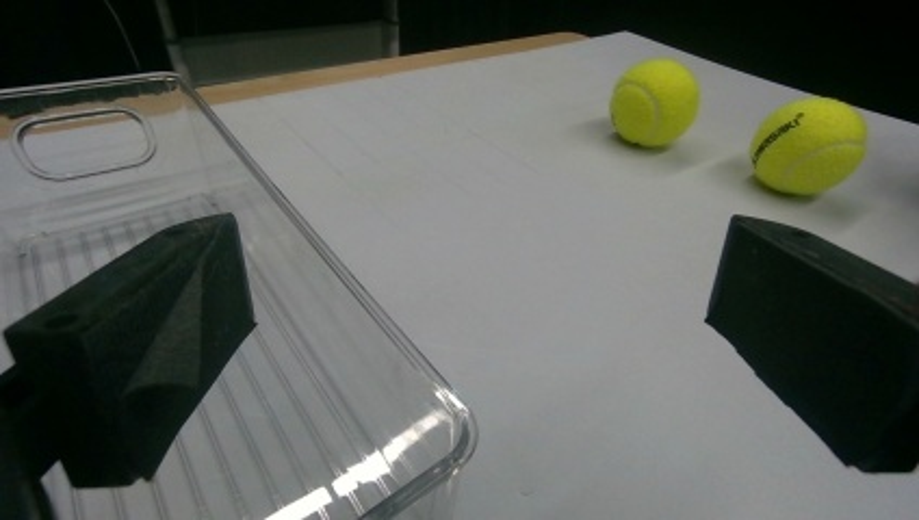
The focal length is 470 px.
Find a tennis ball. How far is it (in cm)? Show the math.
Position in the image: (811, 135)
Opposite edges: (808, 98), (808, 193)
Span in the image = 193 − 98 = 95 px
Real span ≈ 6.3 cm
Depth = focal length × real span ÷ span in the image = 470 × 6.3 ÷ 95 = 31.2 cm
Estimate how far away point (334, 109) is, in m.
0.399
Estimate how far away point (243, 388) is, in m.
0.185
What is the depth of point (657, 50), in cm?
62.2
